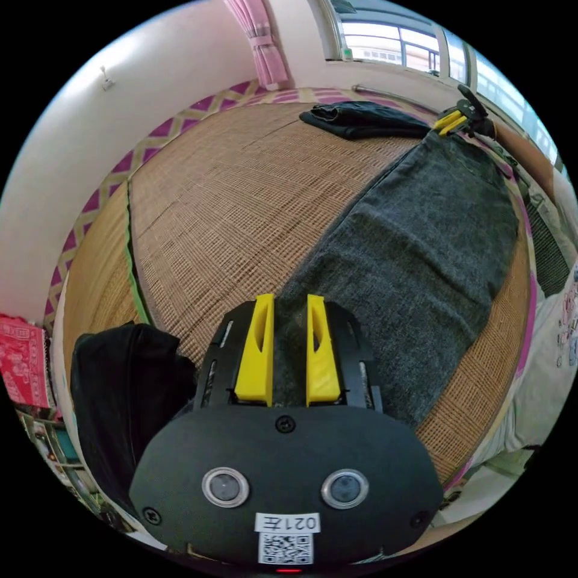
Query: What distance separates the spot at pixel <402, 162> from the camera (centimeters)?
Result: about 26.8 centimeters
